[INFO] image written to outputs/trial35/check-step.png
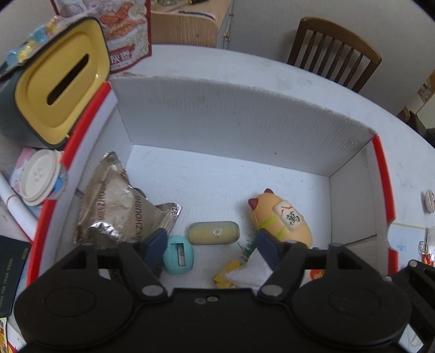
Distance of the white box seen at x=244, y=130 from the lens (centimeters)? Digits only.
20.7
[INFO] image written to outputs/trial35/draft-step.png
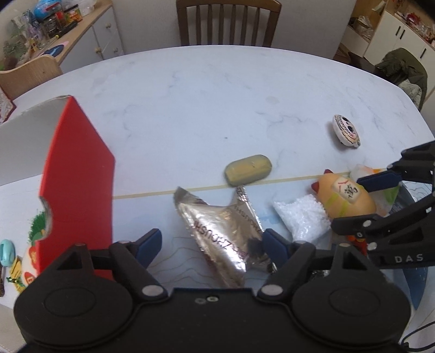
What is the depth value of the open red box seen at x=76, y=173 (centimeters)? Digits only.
13.8
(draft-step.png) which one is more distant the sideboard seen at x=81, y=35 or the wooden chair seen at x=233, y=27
wooden chair
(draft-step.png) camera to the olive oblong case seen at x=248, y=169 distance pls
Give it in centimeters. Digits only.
21.1
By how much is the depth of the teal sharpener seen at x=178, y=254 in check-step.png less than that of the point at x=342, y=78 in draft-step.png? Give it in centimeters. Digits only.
14.7
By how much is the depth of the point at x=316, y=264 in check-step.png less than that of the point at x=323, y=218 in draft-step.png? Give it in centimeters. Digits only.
10.5
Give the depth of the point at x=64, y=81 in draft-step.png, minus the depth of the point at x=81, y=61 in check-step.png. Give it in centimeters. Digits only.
10.1
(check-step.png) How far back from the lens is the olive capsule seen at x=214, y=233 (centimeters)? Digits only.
19.9
